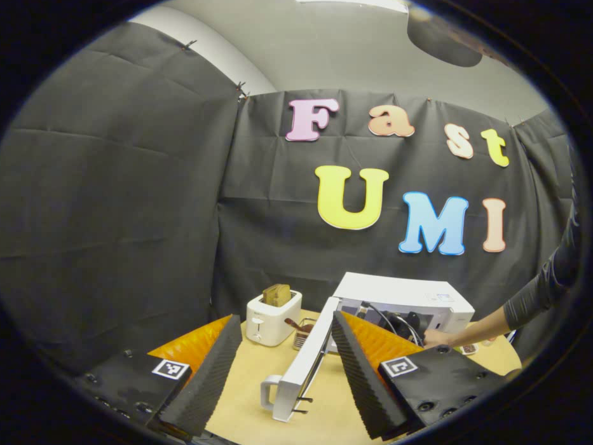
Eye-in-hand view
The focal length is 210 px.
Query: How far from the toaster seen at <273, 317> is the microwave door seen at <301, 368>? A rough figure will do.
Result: Approximately 37 cm.
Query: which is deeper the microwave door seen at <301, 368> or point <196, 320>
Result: My answer is point <196, 320>.
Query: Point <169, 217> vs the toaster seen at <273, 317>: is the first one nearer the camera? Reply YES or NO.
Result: NO
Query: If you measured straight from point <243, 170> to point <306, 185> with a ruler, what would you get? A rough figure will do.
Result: I'd say 36 cm.
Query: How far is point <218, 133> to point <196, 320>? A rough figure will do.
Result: About 116 cm, straight-line.
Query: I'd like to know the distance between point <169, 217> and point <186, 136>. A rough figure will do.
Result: Looks like 45 cm.
